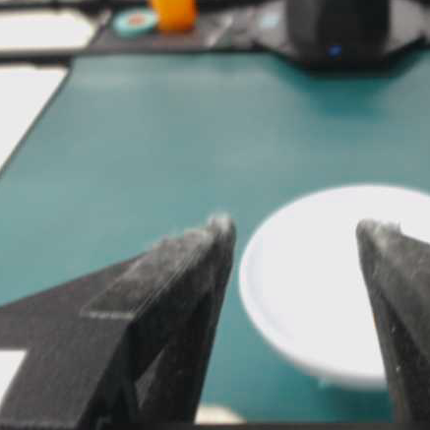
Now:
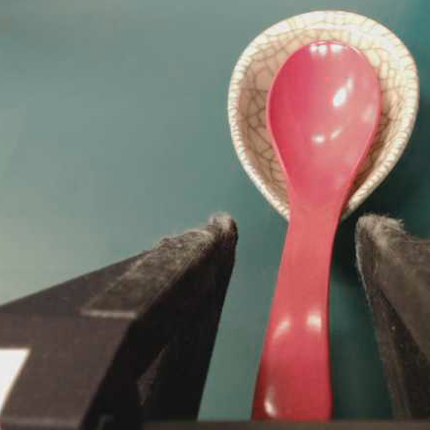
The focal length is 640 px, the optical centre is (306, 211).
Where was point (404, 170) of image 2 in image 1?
out of view
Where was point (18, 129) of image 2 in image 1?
out of view
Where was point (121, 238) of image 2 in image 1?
out of view
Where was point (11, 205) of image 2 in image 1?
out of view
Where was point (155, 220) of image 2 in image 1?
out of view
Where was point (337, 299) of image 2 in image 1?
out of view
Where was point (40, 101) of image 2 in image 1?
out of view
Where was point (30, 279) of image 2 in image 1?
out of view
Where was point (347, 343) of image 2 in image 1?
out of view
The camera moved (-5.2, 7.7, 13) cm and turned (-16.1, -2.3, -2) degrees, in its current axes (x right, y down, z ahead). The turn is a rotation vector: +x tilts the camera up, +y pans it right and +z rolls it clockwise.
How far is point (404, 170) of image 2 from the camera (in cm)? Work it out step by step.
In image 1: out of view, so can't triangulate
Depth by eye ≈ 22.4 cm
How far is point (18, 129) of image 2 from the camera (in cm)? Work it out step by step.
In image 1: out of view, so can't triangulate
Depth by eye ≈ 24.1 cm
